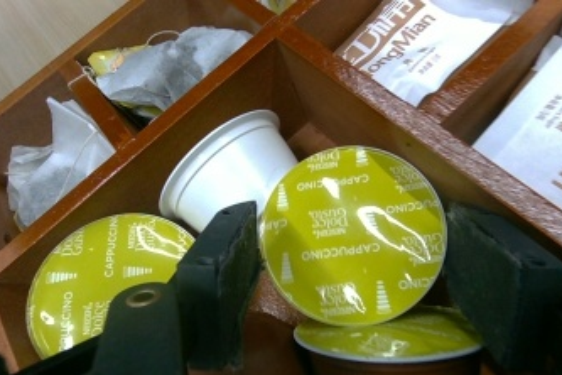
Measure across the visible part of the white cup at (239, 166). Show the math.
Actual size ≈ 4.3 cm
Endpoints: (185, 221), (277, 129)
Size in the image = √((277 - 185)² + (221 - 129)²) = 130 px
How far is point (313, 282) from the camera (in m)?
0.101
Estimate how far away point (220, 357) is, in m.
0.069
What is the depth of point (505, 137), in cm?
10.3
